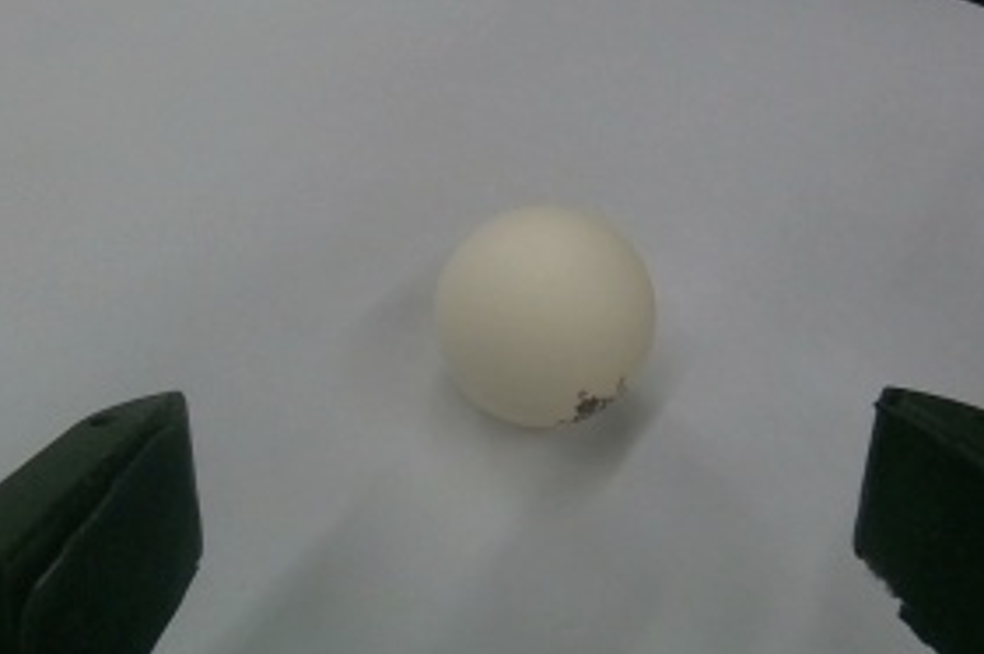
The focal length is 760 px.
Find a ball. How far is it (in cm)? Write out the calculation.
Position in the image: (548, 313)
Edges: (432, 318), (653, 318)
Apparent size = 653 - 432 = 221 px
Real size ~ 3.8 cm
Distance = focal length * real size / apparent size = 760 * 3.8 / 221 = 13.1 cm
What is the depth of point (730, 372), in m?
0.164
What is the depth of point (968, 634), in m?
0.068
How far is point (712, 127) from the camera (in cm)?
22.5
